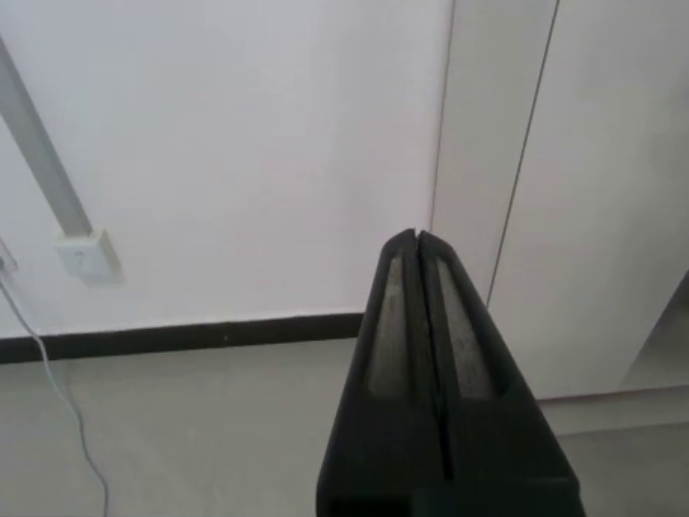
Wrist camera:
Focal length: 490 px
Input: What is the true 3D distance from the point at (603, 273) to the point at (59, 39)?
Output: 620 millimetres
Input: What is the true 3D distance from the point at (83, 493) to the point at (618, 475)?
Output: 779 millimetres
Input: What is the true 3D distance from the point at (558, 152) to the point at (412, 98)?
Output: 256 millimetres
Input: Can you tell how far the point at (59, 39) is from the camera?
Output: 536 millimetres
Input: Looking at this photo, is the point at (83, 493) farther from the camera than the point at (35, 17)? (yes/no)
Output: yes
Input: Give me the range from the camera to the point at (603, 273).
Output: 486 millimetres
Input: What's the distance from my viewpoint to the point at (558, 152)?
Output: 383 millimetres
